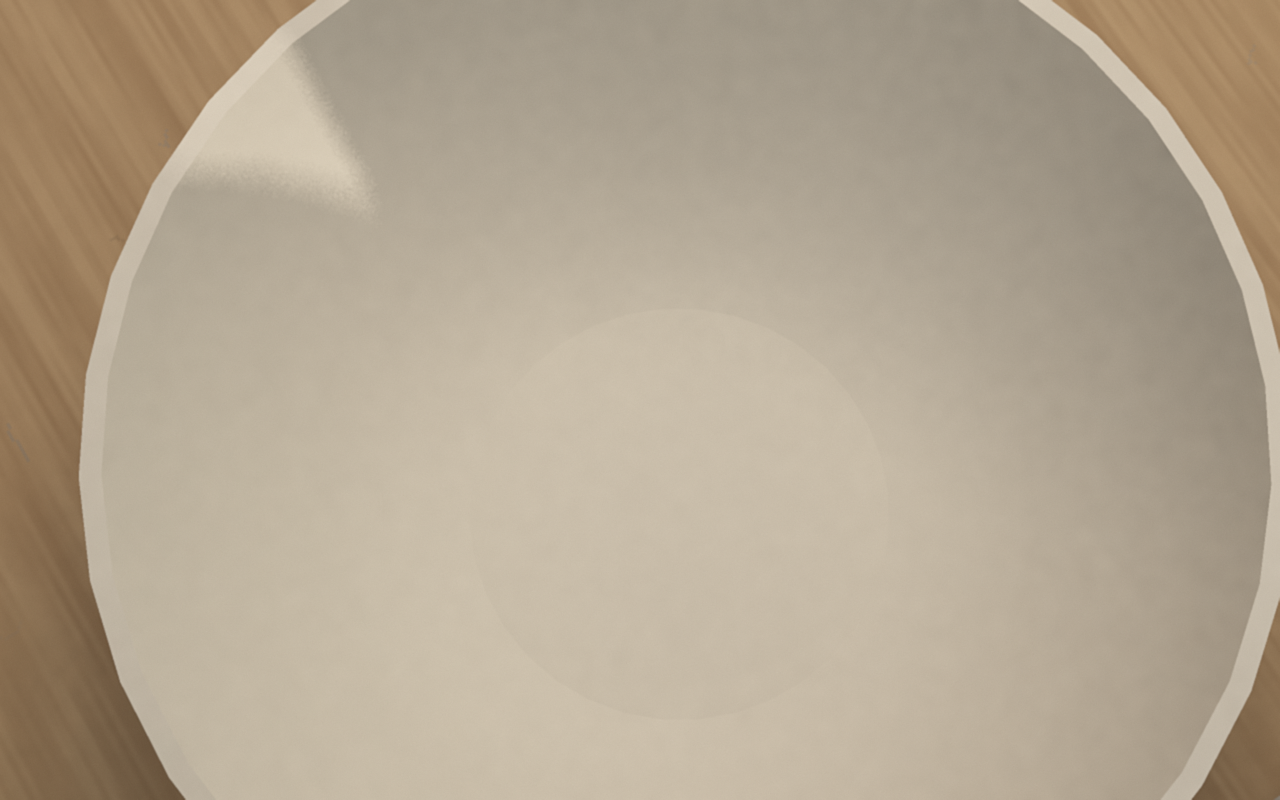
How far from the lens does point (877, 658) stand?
34.8cm

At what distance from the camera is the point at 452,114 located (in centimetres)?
34.5

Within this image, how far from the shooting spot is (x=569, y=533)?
354 mm

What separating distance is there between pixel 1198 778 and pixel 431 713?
114 mm

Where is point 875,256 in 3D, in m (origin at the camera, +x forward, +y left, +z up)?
(0.357, -0.037, 0.023)

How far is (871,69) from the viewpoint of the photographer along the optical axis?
343 mm

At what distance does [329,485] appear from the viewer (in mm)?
345

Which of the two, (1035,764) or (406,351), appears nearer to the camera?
(1035,764)

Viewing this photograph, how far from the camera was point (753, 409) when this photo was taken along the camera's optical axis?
0.358 m

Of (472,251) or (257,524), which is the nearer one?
(257,524)

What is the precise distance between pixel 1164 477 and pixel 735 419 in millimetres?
69

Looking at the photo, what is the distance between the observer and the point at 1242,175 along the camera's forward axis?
0.373 meters

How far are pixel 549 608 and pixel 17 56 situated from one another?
130mm

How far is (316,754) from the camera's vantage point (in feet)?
1.053

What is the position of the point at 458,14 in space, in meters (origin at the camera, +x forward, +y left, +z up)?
(0.333, 0.027, 0.057)

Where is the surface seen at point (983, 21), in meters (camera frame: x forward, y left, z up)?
(0.326, -0.050, 0.055)

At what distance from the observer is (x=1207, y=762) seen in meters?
0.292

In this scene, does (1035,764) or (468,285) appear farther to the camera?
(468,285)

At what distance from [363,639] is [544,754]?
0.107ft

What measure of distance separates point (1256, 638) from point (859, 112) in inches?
4.06

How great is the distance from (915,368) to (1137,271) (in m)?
0.043
